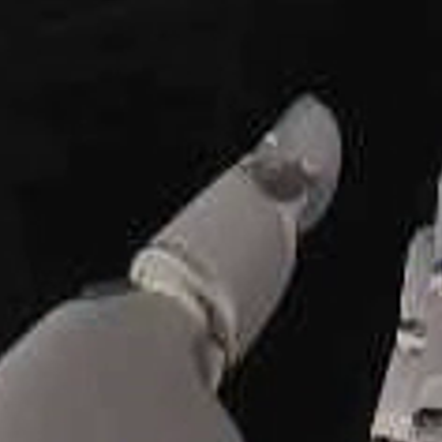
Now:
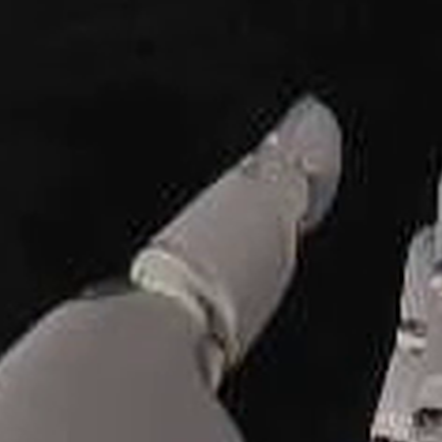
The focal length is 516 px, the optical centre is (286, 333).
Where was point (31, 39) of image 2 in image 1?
[26, 31]
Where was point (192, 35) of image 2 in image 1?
[188, 26]
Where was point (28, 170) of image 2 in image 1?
[23, 163]
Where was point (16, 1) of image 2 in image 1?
out of view
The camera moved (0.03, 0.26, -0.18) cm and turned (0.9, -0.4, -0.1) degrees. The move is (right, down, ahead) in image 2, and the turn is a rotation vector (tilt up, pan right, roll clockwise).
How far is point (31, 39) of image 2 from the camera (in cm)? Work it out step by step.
Match in image 1: (26, 31)
Lens distortion: too large to triangulate
Estimated depth ≈ 87.3 cm
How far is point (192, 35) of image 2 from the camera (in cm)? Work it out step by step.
Match in image 1: (188, 26)
Lens distortion: too large to triangulate
Estimated depth ≈ 83.6 cm
